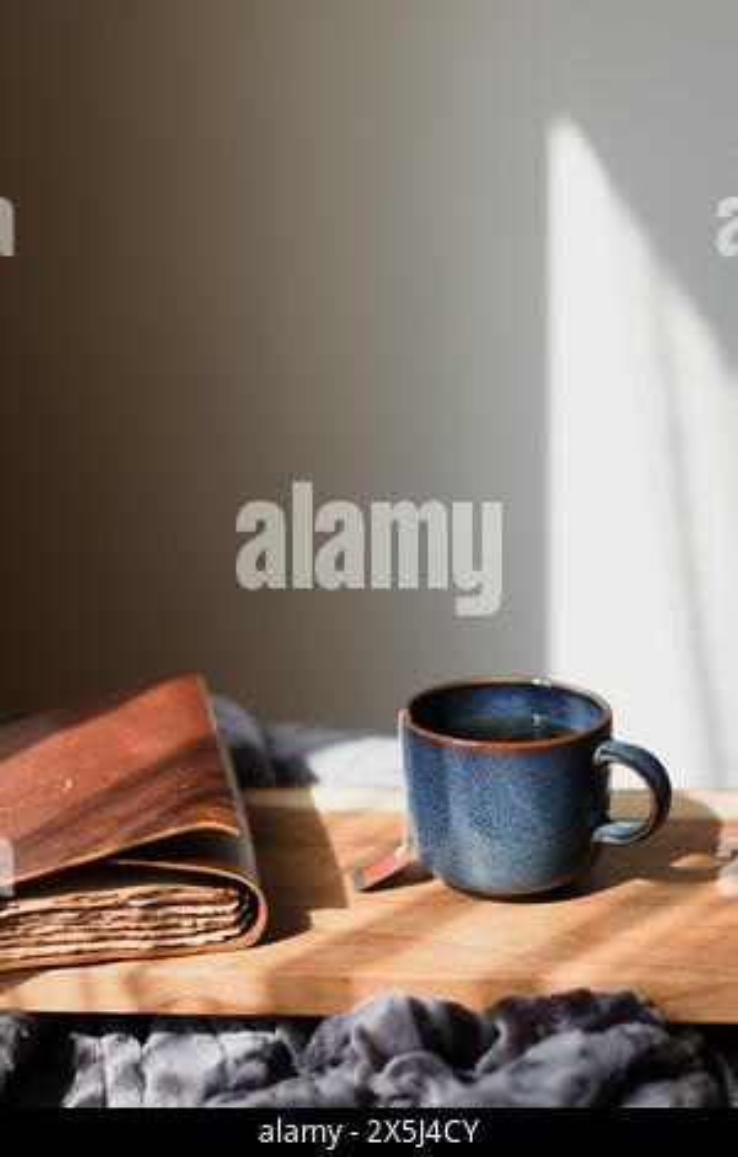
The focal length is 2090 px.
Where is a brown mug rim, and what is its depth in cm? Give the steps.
Location: (505, 744)
Edge pixels: (399, 715), (611, 712)
Apparent size = √((611 − 399)² + (715 − 712)²) = 212 px
Actual size ≈ 9.3 cm
Distance from the camera = focal length × actual size ÷ apparent size = 2090 × 9.3 ÷ 212 = 91.7 cm
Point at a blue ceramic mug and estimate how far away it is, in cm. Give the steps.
Location: (517, 784)
Edge pixels: (407, 779), (670, 791)
Apparent size = √((670 − 407)² + (791 − 779)²) = 263 px
Actual size ≈ 11.2 cm
Distance from the camera = focal length × actual size ÷ apparent size = 2090 × 11.2 ÷ 263 = 89.0 cm
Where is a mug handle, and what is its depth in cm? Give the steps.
Location: (653, 788)
Edge pixels: (633, 744), (635, 843)
Apparent size = √((635 − 633)² + (843 − 744)²) = 99 px
Actual size ≈ 4.2 cm
Distance from the camera = focal length × actual size ÷ apparent size = 2090 × 4.2 ÷ 99 = 88.7 cm
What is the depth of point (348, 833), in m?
0.993
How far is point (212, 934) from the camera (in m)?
0.866
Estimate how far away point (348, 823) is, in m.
1.006
